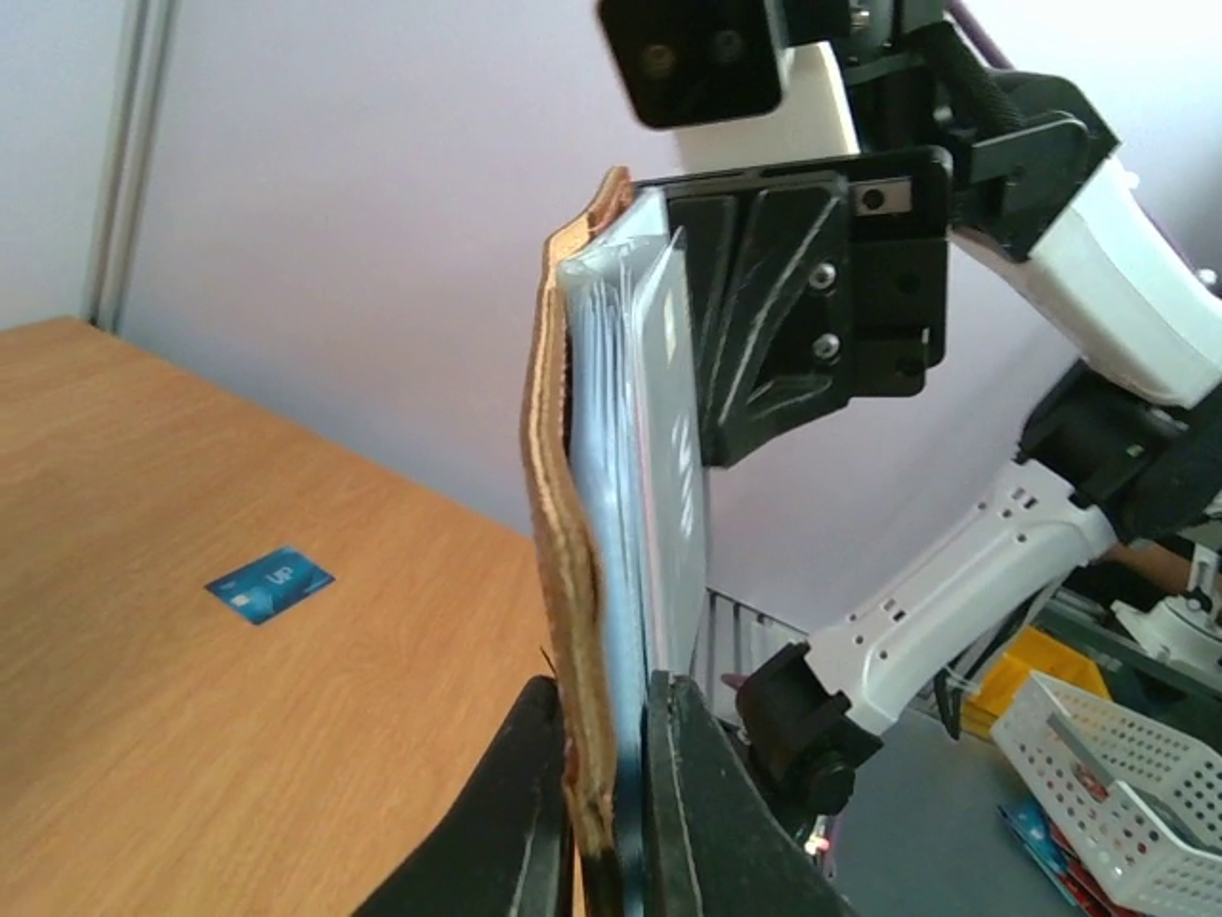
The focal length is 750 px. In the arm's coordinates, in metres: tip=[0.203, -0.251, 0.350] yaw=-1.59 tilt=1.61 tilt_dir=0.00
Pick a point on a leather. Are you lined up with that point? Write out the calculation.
Leather: pixel (558, 480)
Going straight down, the gripper lands at: (609, 717)
Gap right in the picture ≈ -0.018 m
Gap up in the picture ≈ -0.001 m
Picture right, in the arm's axes = (cos(yaw), sin(yaw)) = (cos(-1.59), sin(-1.59)) = (-0.019, -1.000)
Picture up, in the arm's axes = (-sin(yaw), cos(yaw)) = (1.000, -0.019)
Move = gap right · picture right + gap up · picture up = -0.018 · (-0.019, -1.000) + (-0.001) · (1.000, -0.019) = (-0.001, 0.018) m
Target = tip + move = (0.203, -0.251) + (-0.001, 0.018) = (0.202, -0.233) m
Distance to move = √((-0.001)² + 0.018²) = 0.018 m
Lined up (within 0.02 m)? 0.018 < 0.02, so yes
